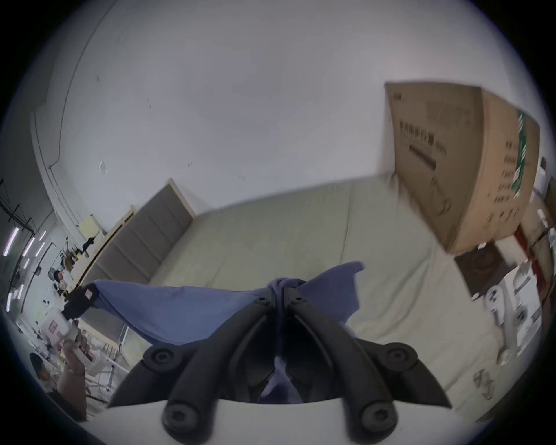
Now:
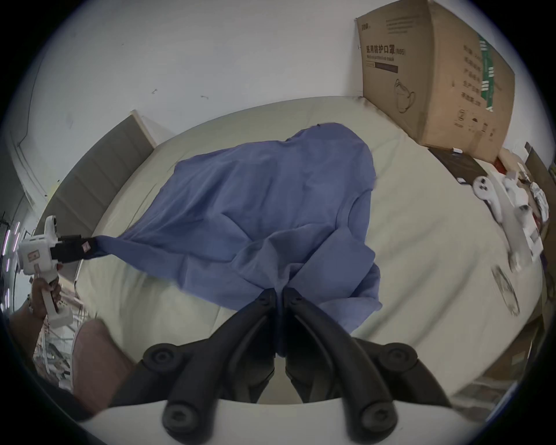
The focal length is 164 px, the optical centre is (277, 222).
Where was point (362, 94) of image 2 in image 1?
[393, 168]
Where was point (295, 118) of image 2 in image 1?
[335, 225]
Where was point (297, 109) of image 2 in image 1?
[335, 205]
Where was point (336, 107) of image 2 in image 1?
[372, 201]
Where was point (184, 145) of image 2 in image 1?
[227, 235]
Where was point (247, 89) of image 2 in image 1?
[282, 172]
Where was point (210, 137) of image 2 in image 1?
[254, 235]
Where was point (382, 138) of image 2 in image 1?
[415, 256]
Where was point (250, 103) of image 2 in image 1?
[286, 186]
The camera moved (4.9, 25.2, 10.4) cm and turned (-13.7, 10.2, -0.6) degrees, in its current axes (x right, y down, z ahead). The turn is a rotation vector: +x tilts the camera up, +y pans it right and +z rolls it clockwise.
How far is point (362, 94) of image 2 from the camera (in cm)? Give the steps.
Same point in image 1: (393, 168)
Lens distortion: too large to triangulate
Depth ≈ 67.4 cm
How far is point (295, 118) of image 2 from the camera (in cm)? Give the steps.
Same point in image 1: (335, 225)
Lens distortion: too large to triangulate
Depth ≈ 54.2 cm
